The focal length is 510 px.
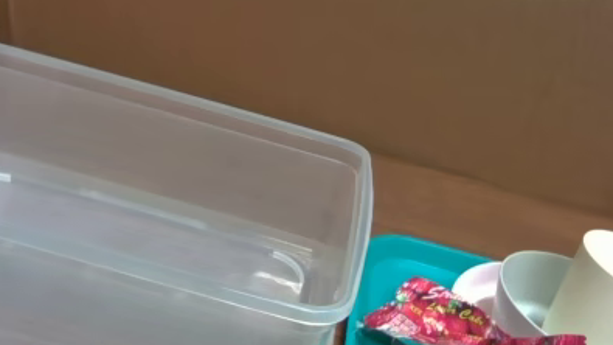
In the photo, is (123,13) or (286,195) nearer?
(286,195)

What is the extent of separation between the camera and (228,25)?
585 mm

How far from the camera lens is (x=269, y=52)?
590mm

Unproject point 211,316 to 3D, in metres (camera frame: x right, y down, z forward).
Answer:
(-0.041, 0.063, 0.218)

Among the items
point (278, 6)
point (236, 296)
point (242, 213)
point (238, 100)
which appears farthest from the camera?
point (238, 100)

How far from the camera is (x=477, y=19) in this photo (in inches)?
21.13

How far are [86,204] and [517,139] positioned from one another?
1.527 ft

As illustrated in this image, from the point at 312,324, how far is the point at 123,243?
0.218 meters

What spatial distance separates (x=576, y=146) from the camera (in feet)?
1.902

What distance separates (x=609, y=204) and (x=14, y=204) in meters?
0.631

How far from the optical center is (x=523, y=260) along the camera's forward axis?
1.270ft

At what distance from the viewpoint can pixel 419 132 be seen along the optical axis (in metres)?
0.604

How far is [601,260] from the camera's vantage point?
325 millimetres

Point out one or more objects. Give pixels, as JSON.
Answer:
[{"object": "small bowl", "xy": [528, 296]}]

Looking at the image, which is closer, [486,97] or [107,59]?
[486,97]

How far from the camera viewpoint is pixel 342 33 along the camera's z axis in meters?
0.567

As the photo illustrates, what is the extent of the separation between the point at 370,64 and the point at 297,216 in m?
0.254

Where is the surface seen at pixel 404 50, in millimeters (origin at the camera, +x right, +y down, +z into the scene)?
(108, -134, 564)
